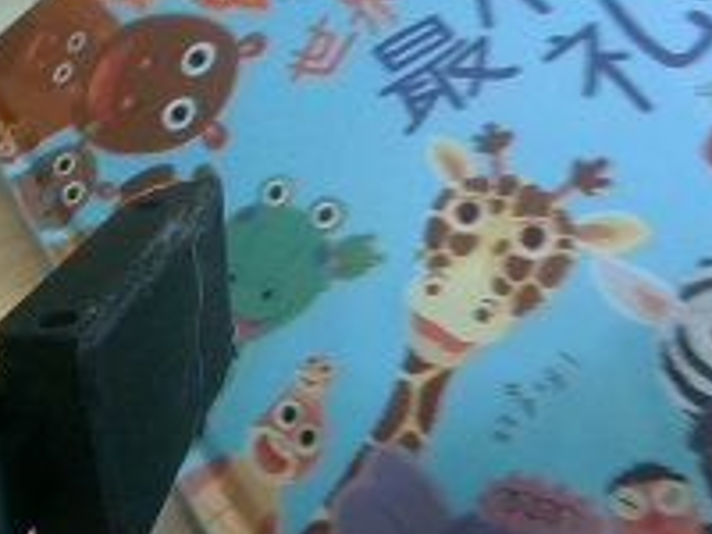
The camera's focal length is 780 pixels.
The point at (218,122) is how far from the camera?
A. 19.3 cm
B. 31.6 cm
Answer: A
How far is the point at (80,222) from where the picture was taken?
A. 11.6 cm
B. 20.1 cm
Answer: B
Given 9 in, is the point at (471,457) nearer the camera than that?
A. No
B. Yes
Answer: B
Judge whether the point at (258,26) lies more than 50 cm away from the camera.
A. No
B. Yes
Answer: A
